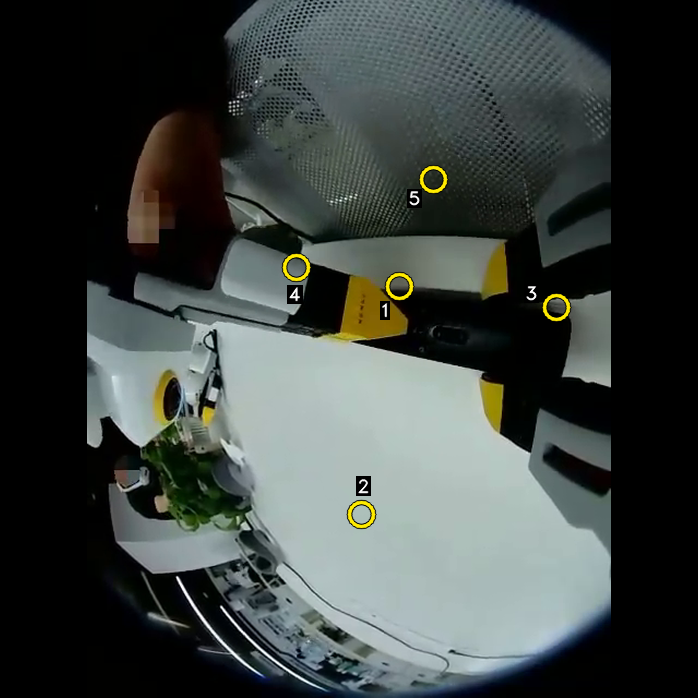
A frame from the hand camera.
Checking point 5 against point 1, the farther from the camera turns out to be point 1.
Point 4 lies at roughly 87 mm from the camera.
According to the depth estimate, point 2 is 185 mm from the camera.
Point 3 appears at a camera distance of 87 mm.
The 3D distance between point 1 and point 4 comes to 89 mm.
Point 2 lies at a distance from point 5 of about 287 mm.
